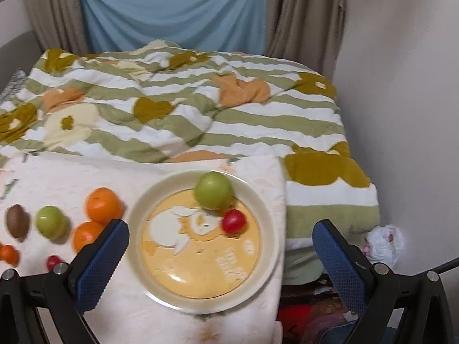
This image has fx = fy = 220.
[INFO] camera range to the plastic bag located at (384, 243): 49.2 cm
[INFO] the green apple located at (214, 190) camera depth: 27.6 cm
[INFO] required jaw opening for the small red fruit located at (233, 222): 3.2 cm
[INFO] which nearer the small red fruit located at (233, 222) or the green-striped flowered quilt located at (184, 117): The small red fruit
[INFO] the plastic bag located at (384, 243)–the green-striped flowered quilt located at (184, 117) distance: 74.8 cm
